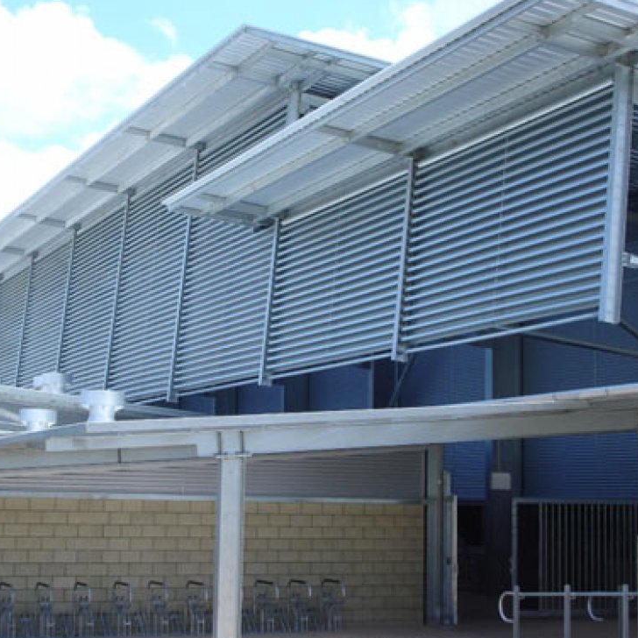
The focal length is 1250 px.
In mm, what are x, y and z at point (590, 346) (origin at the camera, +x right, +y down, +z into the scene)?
(3600, 366, 16508)

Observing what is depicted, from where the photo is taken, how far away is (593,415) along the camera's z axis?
13.4 meters

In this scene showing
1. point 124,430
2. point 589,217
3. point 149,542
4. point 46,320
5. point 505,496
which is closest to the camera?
point 124,430

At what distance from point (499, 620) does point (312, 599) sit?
116 inches

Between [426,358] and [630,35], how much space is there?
10163mm

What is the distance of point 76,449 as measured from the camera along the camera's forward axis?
1057cm

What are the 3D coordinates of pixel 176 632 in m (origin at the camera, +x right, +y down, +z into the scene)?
(-1.86, 4.10, 16.28)

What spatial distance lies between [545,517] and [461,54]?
8920 mm

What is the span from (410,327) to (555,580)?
23.3 feet

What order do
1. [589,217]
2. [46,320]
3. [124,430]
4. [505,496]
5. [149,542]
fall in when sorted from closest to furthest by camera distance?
[124,430] < [589,217] < [149,542] < [505,496] < [46,320]

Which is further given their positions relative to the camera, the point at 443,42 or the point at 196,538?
the point at 196,538

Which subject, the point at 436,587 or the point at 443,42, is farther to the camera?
the point at 436,587

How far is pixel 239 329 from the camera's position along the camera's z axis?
17304 millimetres

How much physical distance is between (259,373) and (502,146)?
16.7 ft

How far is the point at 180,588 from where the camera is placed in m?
16.5

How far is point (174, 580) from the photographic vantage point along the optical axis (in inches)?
649

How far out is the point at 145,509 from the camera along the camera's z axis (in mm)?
16322

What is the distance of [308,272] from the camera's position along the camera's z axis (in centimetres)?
1587

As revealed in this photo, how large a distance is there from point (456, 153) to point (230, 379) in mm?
5403

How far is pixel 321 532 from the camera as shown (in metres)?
17.5

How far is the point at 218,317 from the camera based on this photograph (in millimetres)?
18010

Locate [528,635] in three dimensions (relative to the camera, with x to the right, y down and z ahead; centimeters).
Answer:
(274, 413, 1622)
